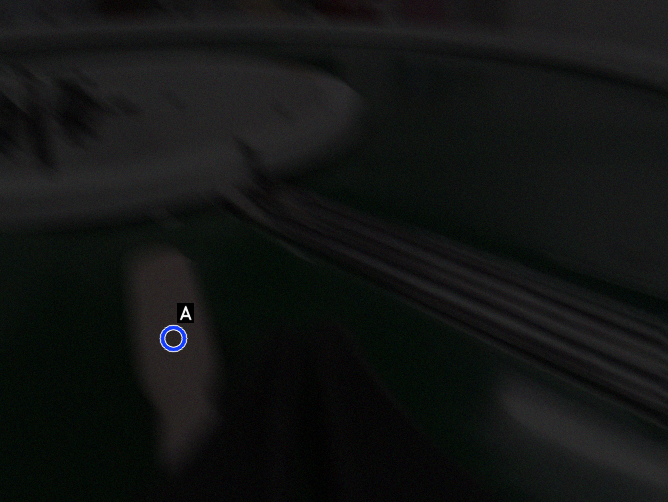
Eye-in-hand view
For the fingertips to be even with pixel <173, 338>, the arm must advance 19.8cm.
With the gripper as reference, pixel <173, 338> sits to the left.
